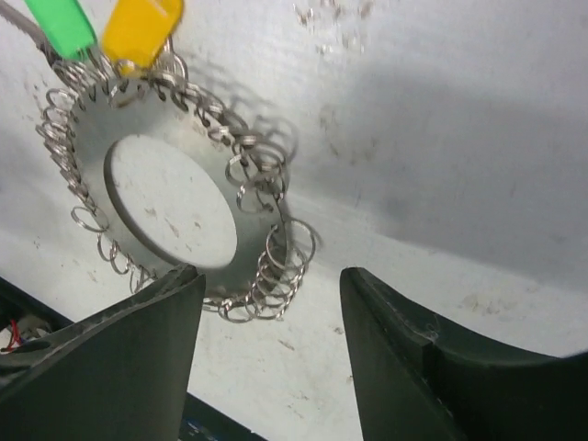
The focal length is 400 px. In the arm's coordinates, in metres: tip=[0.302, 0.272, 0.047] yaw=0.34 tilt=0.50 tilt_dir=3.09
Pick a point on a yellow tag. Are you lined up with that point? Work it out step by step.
Yellow tag: at (143, 18)
Spot straight below the gripper: (308, 213)
Offset right in the picture ≈ -0.070 m
Offset up in the picture ≈ 0.071 m
Picture right, in the arm's axes = (cos(yaw), sin(yaw)) = (cos(0.34), sin(0.34)) = (0.943, 0.333)
Picture up, in the arm's axes = (-sin(yaw), cos(yaw)) = (-0.333, 0.943)
Move = offset right × picture right + offset up × picture up = -0.070 × (0.943, 0.333) + 0.071 × (-0.333, 0.943) = (-0.090, 0.044) m
New position = tip + move = (0.302, 0.272) + (-0.090, 0.044) = (0.212, 0.316) m
Distance to move = √((-0.090)² + 0.044²) = 0.100 m
Lined up (within 0.02 m)? 0.100 ≥ 0.02, so no
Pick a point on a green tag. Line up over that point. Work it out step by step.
Green tag: at (70, 27)
Spot straight below the gripper: (308, 213)
Offset right in the picture ≈ -0.113 m
Offset up in the picture ≈ 0.064 m
Picture right, in the arm's axes = (cos(yaw), sin(yaw)) = (cos(0.34), sin(0.34)) = (0.943, 0.333)
Picture up, in the arm's axes = (-sin(yaw), cos(yaw)) = (-0.333, 0.943)
Move = offset right × picture right + offset up × picture up = -0.113 × (0.943, 0.333) + 0.064 × (-0.333, 0.943) = (-0.128, 0.023) m
New position = tip + move = (0.302, 0.272) + (-0.128, 0.023) = (0.174, 0.295) m
Distance to move = √((-0.128)² + 0.023²) = 0.130 m
Lined up before the move (within 0.02 m)? 0.130 ≥ 0.02, so no
